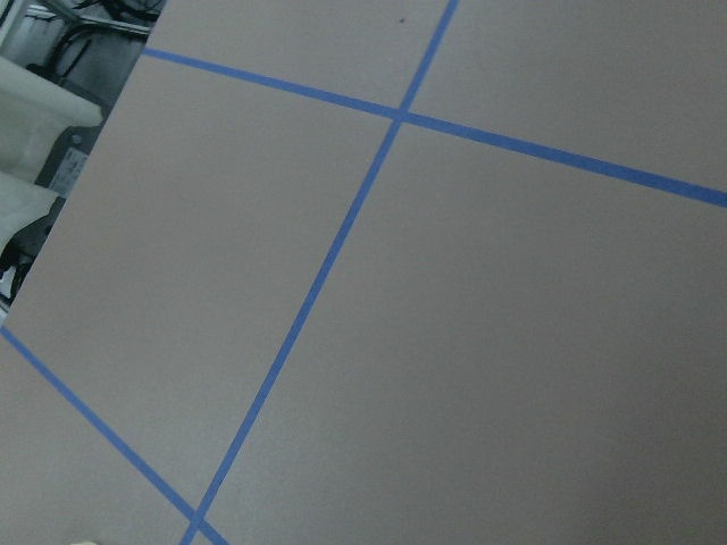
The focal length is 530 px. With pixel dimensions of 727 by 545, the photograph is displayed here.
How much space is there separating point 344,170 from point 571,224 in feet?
0.67

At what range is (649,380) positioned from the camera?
0.33 metres

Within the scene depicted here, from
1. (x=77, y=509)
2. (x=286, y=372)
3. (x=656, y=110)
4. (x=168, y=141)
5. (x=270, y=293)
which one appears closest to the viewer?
(x=656, y=110)

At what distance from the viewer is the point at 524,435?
35.8 cm

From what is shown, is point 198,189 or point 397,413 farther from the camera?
point 198,189

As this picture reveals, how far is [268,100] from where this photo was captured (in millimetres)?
549

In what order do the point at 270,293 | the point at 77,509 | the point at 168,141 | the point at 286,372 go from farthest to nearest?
the point at 168,141 > the point at 77,509 > the point at 270,293 > the point at 286,372

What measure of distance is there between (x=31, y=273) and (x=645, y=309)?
2.233 feet

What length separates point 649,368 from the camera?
33.5cm

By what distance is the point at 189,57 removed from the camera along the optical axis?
627 mm

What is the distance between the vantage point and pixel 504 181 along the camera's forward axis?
1.347 ft

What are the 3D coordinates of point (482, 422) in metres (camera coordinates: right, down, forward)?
(0.084, 0.105, 0.372)

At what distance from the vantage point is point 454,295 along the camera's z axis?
1.328ft

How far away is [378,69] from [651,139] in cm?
24.5

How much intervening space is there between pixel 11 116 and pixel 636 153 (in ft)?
3.91

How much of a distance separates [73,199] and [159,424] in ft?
1.09

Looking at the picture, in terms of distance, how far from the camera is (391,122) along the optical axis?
1.550ft

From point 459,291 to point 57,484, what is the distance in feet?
1.53

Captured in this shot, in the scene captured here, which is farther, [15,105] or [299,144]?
[15,105]

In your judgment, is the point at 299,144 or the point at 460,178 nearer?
the point at 460,178

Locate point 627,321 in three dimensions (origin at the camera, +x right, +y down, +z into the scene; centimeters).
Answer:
(17.4, 3.1, 34.7)

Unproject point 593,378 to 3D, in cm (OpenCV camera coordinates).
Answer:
(15.2, 6.9, 34.8)

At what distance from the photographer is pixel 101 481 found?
1.706ft
